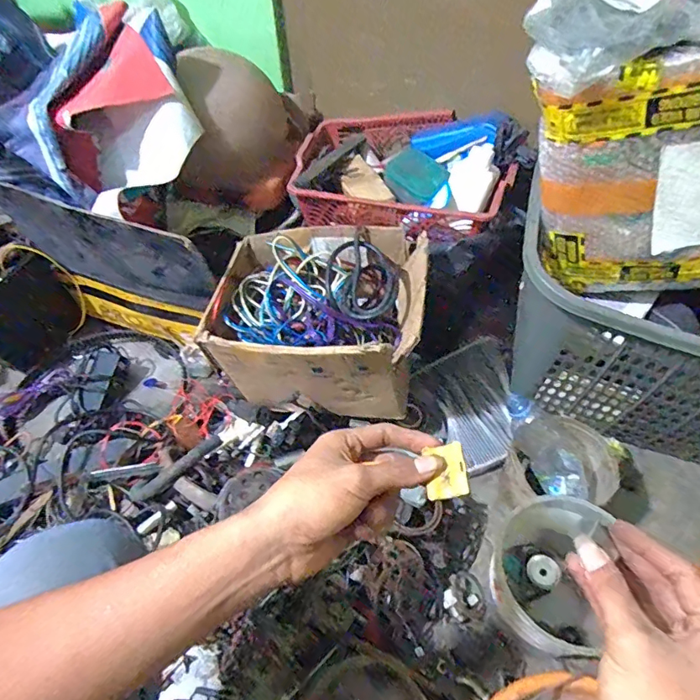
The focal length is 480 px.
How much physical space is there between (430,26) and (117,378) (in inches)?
34.00

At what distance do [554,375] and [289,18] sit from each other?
732mm

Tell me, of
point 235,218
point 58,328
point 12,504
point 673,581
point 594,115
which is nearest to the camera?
point 673,581

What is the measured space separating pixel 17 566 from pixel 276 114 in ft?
2.479

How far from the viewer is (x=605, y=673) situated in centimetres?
27.5

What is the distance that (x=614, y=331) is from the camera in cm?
59.9

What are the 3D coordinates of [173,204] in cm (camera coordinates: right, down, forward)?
(-27.1, -22.3, 74.3)

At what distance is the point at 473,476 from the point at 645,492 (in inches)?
10.33

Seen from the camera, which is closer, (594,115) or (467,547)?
(594,115)

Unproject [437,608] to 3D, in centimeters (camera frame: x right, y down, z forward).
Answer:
(12.0, 35.3, 66.3)

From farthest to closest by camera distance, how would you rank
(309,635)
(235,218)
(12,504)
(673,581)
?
1. (235,218)
2. (12,504)
3. (309,635)
4. (673,581)

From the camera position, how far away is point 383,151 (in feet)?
3.043

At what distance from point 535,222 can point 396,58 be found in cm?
47.2

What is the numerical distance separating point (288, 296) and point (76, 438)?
0.419m

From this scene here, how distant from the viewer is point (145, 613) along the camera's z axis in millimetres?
285

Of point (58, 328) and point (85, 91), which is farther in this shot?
point (58, 328)

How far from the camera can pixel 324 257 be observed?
0.760 m

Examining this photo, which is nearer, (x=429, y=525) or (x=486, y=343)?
(x=429, y=525)

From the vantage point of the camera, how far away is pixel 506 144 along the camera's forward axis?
0.772 meters

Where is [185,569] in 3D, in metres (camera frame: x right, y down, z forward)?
(-0.100, 0.134, 0.295)

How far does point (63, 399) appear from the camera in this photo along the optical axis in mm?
885

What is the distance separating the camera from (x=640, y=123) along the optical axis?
1.659 ft

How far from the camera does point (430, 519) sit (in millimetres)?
680
